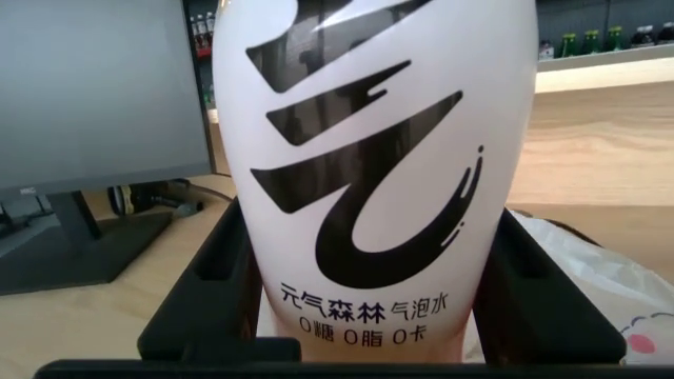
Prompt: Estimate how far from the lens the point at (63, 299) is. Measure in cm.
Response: 40 cm.

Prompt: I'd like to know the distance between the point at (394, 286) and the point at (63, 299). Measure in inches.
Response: 19 in.

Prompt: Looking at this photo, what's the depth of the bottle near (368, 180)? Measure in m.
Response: 0.06 m.

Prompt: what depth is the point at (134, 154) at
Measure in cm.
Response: 44 cm.

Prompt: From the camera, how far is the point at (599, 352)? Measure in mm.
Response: 63 mm.

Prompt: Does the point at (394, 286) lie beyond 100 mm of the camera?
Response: No.

